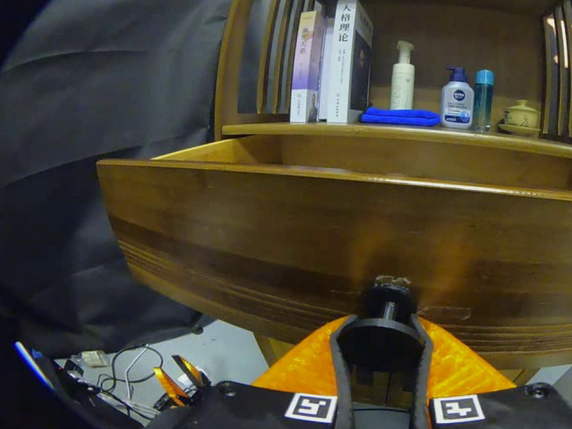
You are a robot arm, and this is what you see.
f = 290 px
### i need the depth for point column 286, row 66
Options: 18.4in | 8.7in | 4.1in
18.4in

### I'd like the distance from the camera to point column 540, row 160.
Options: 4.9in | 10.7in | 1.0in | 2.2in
10.7in

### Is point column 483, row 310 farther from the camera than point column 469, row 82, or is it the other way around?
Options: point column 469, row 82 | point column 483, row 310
point column 469, row 82

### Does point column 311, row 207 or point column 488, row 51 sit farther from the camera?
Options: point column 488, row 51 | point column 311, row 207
point column 488, row 51

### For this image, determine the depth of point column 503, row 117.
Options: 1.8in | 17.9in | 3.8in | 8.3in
17.9in

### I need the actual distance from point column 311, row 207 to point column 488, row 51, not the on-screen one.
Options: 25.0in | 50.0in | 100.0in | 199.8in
25.0in

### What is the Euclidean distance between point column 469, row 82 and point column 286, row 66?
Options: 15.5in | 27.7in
15.5in

